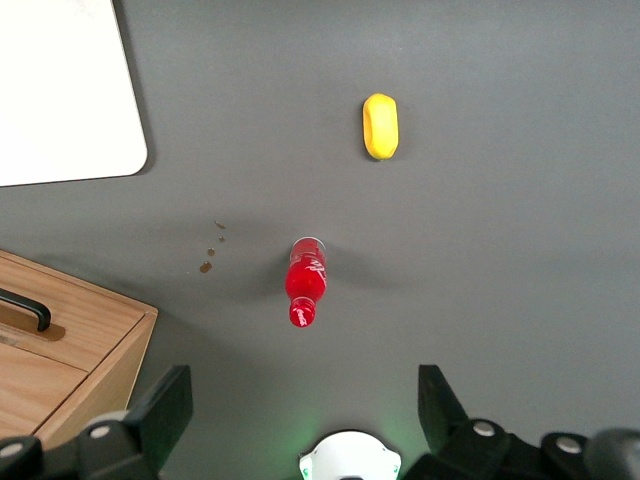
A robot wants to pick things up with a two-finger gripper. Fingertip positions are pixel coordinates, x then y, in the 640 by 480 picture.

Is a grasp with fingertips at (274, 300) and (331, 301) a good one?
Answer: Yes

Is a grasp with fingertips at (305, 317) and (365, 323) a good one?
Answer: No

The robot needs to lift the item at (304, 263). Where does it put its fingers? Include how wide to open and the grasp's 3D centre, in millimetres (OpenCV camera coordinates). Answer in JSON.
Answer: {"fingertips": [[282, 296], [324, 299]], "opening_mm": 48, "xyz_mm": [-25, 65, 438]}

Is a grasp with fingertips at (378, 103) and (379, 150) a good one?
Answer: No

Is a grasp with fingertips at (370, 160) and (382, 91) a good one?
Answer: Yes

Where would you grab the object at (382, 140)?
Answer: [[356, 129], [402, 125]]

